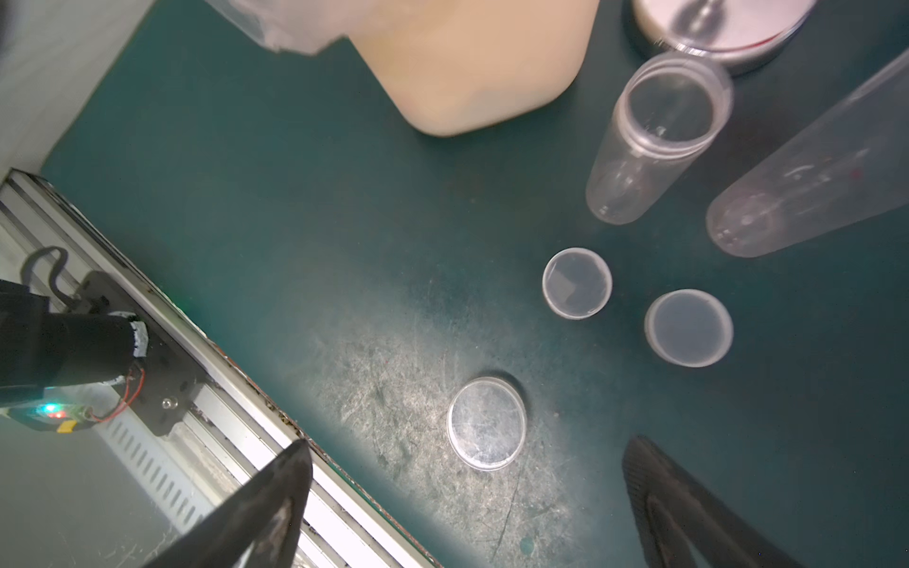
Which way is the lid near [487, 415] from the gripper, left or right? right
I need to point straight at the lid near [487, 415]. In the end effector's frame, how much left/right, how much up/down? 1.7 cm right / 13.1 cm down
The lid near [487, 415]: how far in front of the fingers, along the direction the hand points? 13.0 cm
